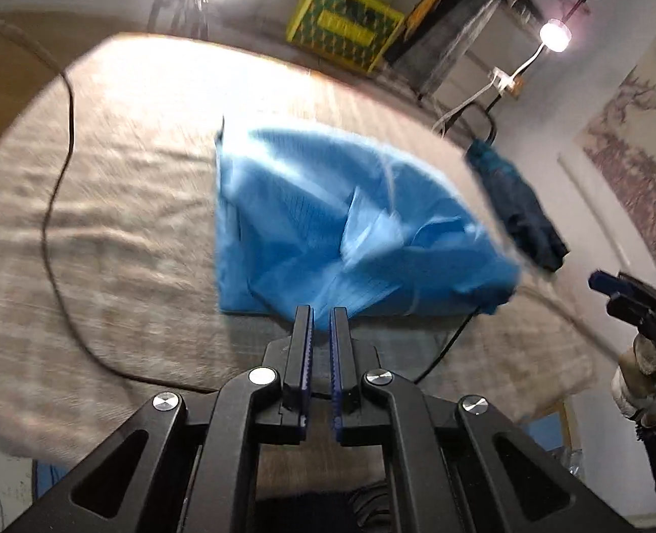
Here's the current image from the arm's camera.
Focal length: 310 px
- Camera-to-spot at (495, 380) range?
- Somewhere near 352 millimetres.
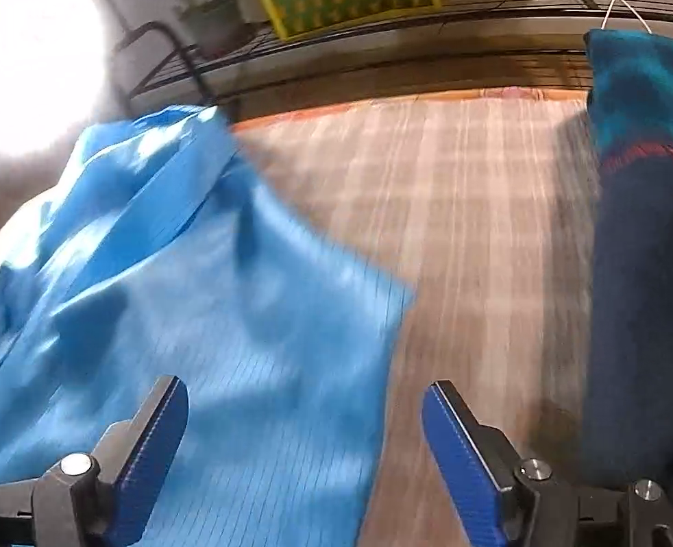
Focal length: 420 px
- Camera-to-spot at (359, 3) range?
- Somewhere near 670 millimetres.
